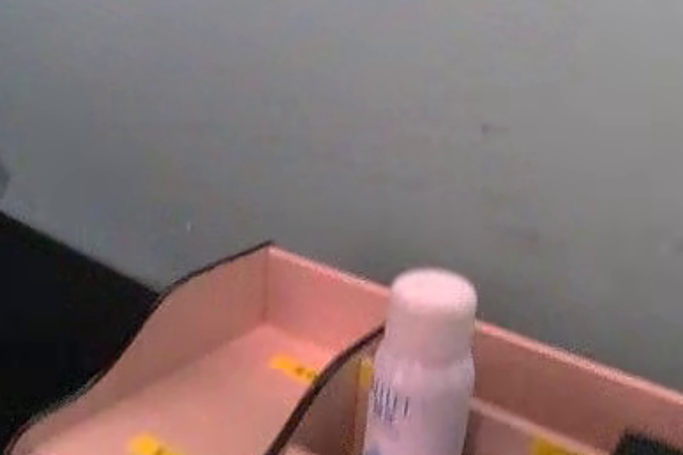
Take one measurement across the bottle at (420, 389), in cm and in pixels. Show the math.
True size ≈ 4.0 cm
Endpoints: (373, 383), (469, 396)
Size in pixels = √((469 − 373)² + (396 − 383)²) = 97 px
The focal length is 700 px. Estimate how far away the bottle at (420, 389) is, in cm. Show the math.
Depth = focal length × true size / size in pixels = 700 × 4.0 / 97 = 28.9 cm
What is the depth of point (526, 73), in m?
0.392
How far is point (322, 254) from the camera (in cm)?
53.1
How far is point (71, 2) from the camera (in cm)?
61.6
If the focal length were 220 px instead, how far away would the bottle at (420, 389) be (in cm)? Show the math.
Depth = focal length × true size / size in pixels = 220 × 4.0 / 97 = 9.1 cm
